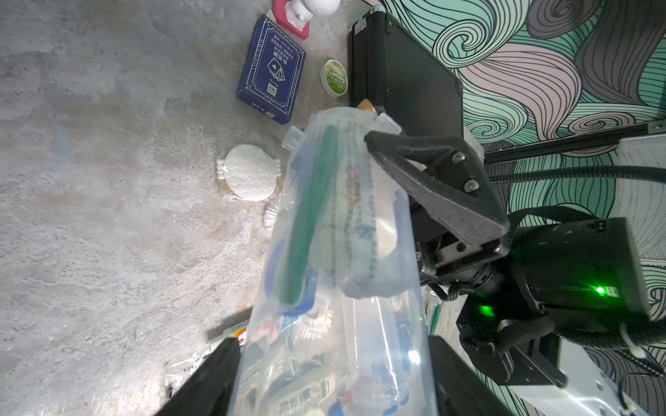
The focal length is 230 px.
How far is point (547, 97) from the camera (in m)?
0.534
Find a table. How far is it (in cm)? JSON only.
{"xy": [91, 215], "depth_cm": 18.1}
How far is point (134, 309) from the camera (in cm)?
19.7
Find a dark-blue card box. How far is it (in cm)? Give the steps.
Location: (269, 71)
Edges: (261, 113), (284, 32)
Size in the image = sqrt((284 - 261)^2 + (113 - 32)^2) = 84 px
Physical size: about 9.4 cm
Distance from the camera = focal length * physical size / size in the image = 230 * 9.4 / 84 = 25.7 cm
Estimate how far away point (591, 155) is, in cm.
62.4
